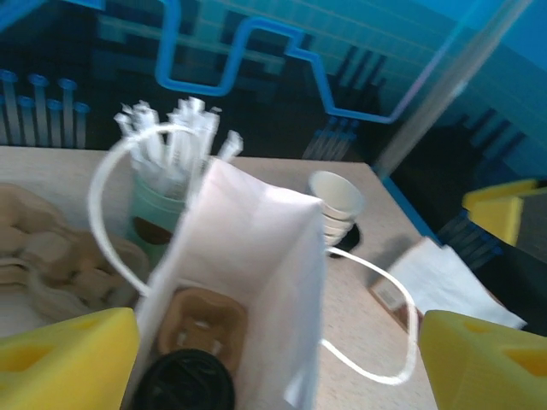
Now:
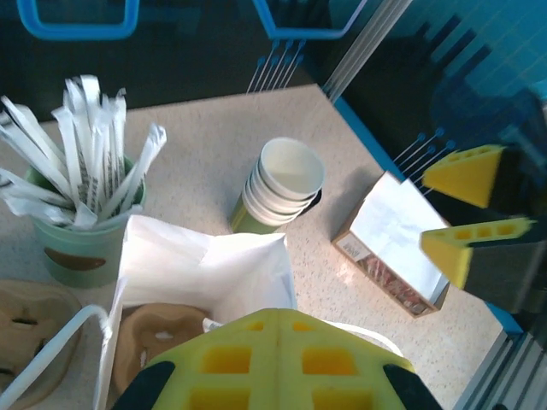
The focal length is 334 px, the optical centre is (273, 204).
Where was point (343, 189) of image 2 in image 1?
[383, 248]
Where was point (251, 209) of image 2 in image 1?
hidden
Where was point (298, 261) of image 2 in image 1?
[334, 298]
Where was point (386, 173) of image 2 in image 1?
[428, 238]
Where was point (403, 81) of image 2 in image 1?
[446, 162]
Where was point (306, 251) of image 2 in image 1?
[342, 291]
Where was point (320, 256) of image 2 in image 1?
[355, 299]
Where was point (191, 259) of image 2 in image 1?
[246, 214]
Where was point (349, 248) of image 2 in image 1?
[385, 295]
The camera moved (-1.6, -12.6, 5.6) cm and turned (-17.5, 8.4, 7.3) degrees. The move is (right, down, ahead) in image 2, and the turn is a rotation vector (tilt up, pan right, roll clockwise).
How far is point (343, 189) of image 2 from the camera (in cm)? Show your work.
Match in image 1: (383, 248)
Lens distortion: small
Corrected for the turn = (383, 248) rotated by (17.5, -8.4, -7.3) degrees = (330, 134)
Parallax in y = 134 - 189 = -55 px
Pixels from centre = 134 - 204 = -70 px
Depth = (focal length * move down - pixels from centre * move ahead) / parallax = (334 * (-12.6) - (-70) * 5.6) / (-55) = (-4208.4 - (-392)) / (-55) = -3816.4 / (-55) = 69.4 cm
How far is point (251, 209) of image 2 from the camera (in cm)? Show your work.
Match in image 1: hidden, so can't triangulate
Estimated depth ≈ 44.6 cm
